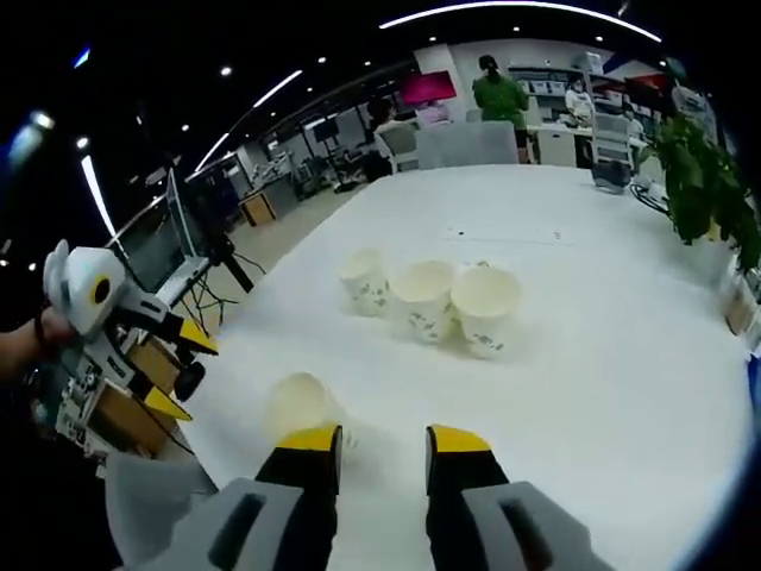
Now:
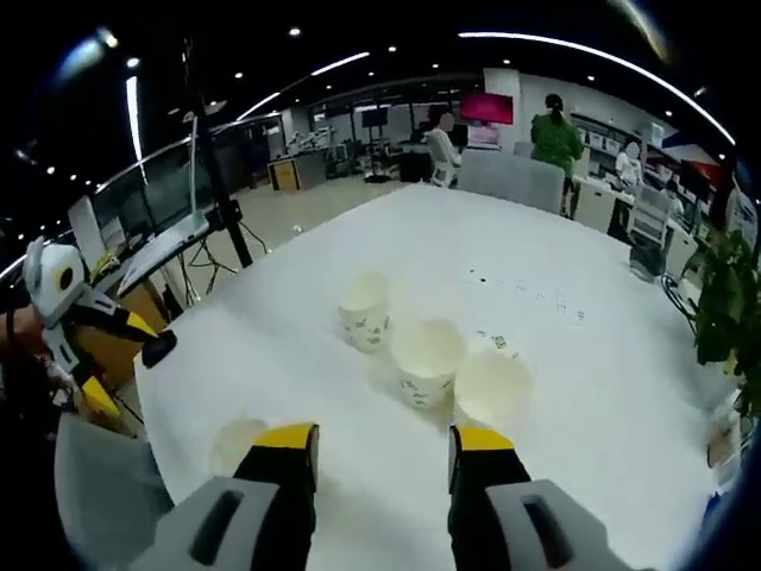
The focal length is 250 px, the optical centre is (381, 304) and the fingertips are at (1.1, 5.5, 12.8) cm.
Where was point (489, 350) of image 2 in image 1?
[473, 269]
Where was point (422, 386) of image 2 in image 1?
[428, 312]
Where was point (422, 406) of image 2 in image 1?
[436, 339]
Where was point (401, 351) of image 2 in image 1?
[403, 291]
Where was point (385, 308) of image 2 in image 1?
[382, 271]
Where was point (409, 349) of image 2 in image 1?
[409, 288]
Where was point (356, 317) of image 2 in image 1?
[359, 283]
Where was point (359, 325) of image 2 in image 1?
[364, 291]
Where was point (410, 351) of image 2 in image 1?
[411, 290]
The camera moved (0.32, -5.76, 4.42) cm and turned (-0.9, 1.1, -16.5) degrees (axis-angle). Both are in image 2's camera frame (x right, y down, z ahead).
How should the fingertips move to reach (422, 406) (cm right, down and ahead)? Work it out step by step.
Same point in image 1: (436, 339)
Lens distortion: too large to triangulate
Estimated depth ~ 25.9 cm
Right of the camera ~ 4.5 cm
Down from the camera ~ 11.3 cm
Offset = (right, down, depth) - fingertips = (4.5, 11.3, 25.9) - (1.1, 5.5, 12.8) = (3.4, 5.8, 13.1) cm
If I closed now, would that point be between the fingertips? no
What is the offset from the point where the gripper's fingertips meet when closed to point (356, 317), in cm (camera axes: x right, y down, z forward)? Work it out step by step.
Same point in image 1: (359, 283)
Lens distortion: small
With the camera's turn undone = (359, 283) rotated by (0.9, -1.1, 16.5) degrees = (362, 273)
Shift in y = 273 - 317 = -44 px
Pixels from centre = 273 - 304 = -31 px
Depth = (focal length * move down - pixels from centre * move ahead) / shift = (250 * (-5.76) - (-31) * 4.42) / (-44) = (-1440 - (-137.02)) / (-44) = -1302.98 / (-44) = 29.6 cm
Right of the camera = (x - centre x) * depth / focal length = (356 - 381) * 29.6 / 250 = -3.0 cm
Down from the camera = (y - centre y) * depth / focal length = (317 - 304) * 29.6 / 250 = 1.5 cm
Offset = (right, down, depth) - fingertips = (-3.0, 1.5, 29.6) - (1.1, 5.5, 12.8) = (-4.1, -4.0, 16.8) cm
If I closed now, would that point be between the fingertips? no
